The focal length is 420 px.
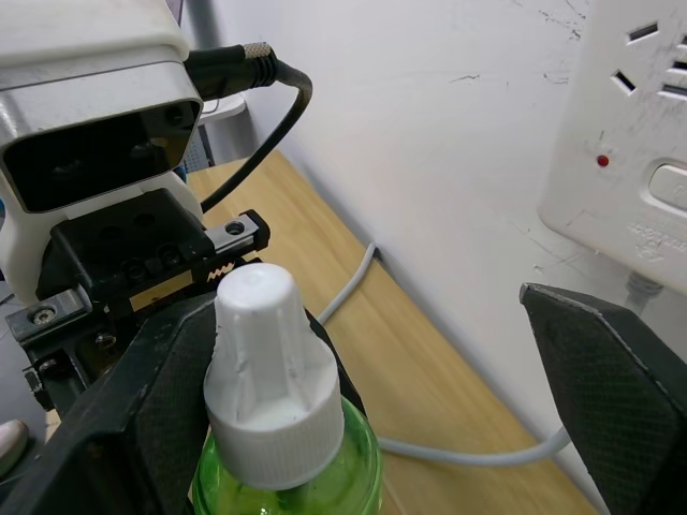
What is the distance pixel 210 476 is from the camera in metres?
0.091

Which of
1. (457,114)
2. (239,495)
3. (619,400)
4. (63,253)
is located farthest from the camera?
(457,114)

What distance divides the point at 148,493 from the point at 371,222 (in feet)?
1.318

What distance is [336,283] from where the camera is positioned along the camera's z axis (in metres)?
0.409

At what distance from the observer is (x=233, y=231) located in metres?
0.139

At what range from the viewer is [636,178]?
14.3 centimetres

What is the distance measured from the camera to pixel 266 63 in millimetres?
130

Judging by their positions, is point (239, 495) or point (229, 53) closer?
point (239, 495)

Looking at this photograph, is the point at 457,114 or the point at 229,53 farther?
the point at 457,114

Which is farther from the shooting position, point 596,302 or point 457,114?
point 457,114

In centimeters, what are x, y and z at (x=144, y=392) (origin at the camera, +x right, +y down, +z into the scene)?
(-2.9, 2.0, 6.0)

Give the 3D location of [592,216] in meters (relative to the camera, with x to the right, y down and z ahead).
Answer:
(0.096, -0.015, 0.162)

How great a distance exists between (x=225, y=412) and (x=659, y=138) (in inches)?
5.88

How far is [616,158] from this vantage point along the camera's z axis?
0.477 feet

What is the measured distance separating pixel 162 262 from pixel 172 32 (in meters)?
0.060

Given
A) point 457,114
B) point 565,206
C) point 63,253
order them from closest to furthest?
point 63,253, point 565,206, point 457,114

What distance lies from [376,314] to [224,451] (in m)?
0.327

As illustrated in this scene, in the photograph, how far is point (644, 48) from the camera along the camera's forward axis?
12.5 centimetres

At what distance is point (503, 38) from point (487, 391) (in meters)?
0.257

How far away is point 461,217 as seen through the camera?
301 mm

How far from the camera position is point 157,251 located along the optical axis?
120 mm

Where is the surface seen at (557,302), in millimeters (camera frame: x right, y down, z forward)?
(45, 10, 88)

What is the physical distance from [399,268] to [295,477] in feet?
1.159
